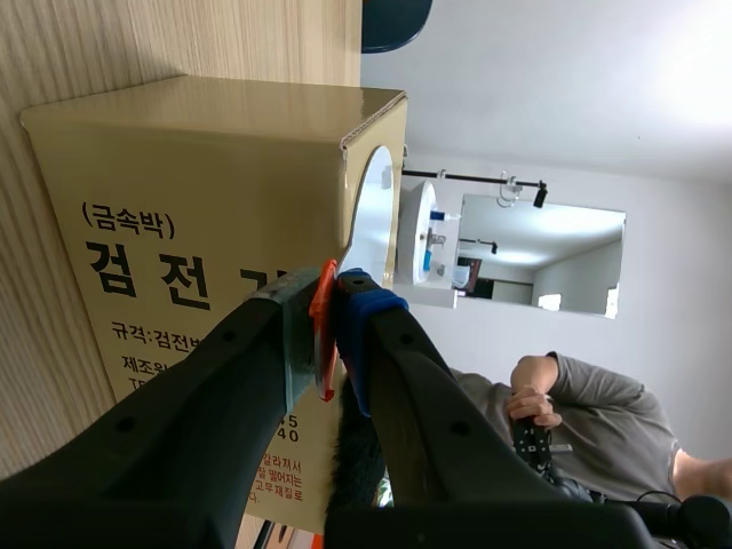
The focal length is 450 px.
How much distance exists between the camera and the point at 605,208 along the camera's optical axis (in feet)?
7.832

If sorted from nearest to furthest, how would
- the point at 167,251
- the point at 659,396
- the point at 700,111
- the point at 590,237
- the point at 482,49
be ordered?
1. the point at 167,251
2. the point at 482,49
3. the point at 700,111
4. the point at 659,396
5. the point at 590,237

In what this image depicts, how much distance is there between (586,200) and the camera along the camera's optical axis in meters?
2.411

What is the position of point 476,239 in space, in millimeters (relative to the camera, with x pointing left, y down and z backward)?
(-645, -201, -2801)

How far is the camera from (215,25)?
0.225 m

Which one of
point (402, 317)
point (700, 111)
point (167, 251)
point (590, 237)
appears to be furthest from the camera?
point (590, 237)

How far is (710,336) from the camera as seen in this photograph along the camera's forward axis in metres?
2.258

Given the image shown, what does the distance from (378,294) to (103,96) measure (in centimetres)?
12.7

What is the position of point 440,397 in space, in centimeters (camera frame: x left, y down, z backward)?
(-1.1, 2.0, -7.2)

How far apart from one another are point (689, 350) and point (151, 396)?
278.5cm

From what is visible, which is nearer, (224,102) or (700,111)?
(224,102)

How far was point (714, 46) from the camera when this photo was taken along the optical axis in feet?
4.399

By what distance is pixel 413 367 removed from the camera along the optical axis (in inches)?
3.15

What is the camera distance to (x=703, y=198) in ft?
7.561

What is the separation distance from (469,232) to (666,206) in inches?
41.56

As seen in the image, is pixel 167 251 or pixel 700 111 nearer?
pixel 167 251

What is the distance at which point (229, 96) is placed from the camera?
163 mm

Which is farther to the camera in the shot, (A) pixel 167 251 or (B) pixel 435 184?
(B) pixel 435 184

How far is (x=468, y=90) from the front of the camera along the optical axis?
5.989 ft

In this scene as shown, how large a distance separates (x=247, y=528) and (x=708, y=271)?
2662 mm

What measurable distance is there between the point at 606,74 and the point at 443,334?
1473 mm

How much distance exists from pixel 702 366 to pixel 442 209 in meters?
1.570

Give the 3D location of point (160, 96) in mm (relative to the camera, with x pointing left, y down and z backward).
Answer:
(76, -62, -158)
